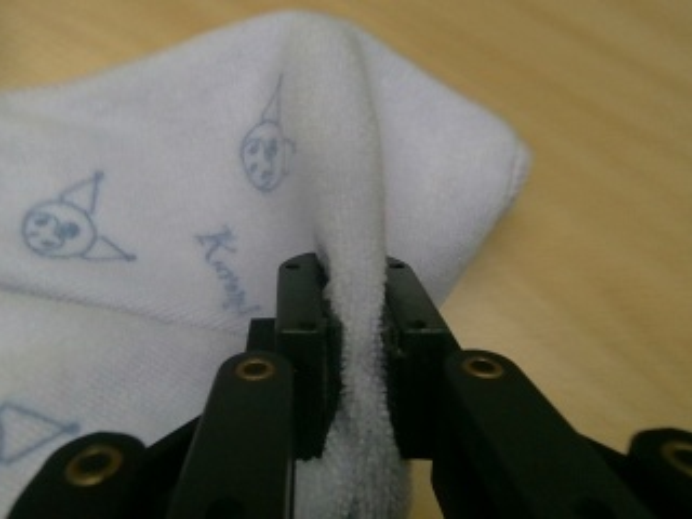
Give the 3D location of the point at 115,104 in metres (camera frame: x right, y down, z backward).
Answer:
(-0.080, -0.054, -0.156)

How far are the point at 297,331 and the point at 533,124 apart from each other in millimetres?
145

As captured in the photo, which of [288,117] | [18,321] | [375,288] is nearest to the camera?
[375,288]

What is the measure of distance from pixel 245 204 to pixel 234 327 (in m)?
0.04

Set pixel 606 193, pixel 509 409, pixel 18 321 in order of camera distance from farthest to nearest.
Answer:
pixel 606 193
pixel 18 321
pixel 509 409

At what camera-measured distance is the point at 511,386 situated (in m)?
0.07

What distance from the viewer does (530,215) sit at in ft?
0.54

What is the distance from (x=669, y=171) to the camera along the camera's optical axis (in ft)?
0.62

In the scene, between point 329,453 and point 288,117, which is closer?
point 329,453

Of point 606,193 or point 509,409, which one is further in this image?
point 606,193

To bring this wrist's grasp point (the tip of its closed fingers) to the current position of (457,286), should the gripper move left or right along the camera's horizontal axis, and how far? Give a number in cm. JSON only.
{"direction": "right", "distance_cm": 3.4}

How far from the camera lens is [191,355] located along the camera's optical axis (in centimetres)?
11.5

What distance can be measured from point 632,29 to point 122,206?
0.736 ft

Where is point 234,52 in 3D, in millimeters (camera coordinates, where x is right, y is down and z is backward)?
(-38, -71, -158)

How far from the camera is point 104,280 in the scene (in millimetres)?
131

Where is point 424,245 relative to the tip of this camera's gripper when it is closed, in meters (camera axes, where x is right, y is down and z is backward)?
(0.024, -0.011, -0.026)

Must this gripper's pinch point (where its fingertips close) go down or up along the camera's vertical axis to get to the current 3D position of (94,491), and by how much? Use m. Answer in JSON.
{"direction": "down", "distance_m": 0.020}

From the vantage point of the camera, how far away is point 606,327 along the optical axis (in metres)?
0.16

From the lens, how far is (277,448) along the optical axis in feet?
0.18

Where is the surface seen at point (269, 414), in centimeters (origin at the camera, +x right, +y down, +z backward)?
(-1.0, 2.0, -6.0)

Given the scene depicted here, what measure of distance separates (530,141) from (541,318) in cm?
6.7

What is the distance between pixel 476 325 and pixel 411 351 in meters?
0.07

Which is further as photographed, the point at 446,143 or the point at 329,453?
the point at 446,143

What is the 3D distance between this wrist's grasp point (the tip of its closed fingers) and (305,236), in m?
0.02

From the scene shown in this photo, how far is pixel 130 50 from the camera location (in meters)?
0.16

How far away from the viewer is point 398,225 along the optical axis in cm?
14.2

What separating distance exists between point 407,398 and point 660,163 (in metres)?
0.17
